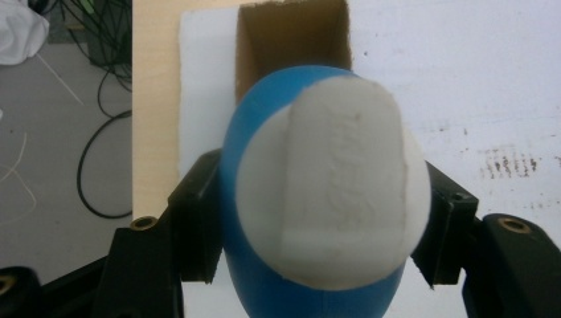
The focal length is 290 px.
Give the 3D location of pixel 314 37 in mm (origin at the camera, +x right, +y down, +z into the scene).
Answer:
(36, -130, 307)

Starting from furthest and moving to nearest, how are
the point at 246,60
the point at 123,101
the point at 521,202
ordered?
the point at 123,101
the point at 521,202
the point at 246,60

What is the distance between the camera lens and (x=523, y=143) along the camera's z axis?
14.97 inches

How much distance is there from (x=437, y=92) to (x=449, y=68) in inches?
1.52

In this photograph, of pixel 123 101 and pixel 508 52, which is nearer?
pixel 508 52

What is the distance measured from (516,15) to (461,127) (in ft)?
0.590

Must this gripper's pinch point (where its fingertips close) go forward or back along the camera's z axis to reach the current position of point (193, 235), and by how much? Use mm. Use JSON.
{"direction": "back", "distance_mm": 39}

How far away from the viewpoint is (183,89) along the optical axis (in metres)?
0.433

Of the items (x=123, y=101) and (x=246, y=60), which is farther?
(x=123, y=101)

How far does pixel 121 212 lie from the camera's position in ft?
3.760

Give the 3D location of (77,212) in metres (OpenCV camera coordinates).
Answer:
(-0.831, 0.218, 1.164)

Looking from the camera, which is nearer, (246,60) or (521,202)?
(246,60)

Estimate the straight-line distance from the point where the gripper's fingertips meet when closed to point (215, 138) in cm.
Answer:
32.6

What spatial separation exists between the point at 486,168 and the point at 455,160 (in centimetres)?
4.0

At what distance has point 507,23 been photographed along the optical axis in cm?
39.9

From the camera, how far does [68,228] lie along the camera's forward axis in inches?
45.77

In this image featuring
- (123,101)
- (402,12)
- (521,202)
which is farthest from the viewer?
(123,101)

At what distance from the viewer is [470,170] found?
1.254 feet

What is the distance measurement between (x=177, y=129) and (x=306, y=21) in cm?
25.5

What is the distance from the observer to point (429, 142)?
0.389m

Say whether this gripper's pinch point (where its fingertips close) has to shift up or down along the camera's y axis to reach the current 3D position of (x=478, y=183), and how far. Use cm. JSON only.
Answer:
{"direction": "down", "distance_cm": 2.5}

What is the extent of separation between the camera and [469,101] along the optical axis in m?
0.391

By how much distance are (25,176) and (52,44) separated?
0.591 metres

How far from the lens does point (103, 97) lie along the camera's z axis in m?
1.205

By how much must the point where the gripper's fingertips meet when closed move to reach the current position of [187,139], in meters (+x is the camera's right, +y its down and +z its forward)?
(-0.148, -0.036, 0.312)

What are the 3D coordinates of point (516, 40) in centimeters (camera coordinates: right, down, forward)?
(32.7, -16.5, 39.5)

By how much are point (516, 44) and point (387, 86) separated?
0.187m
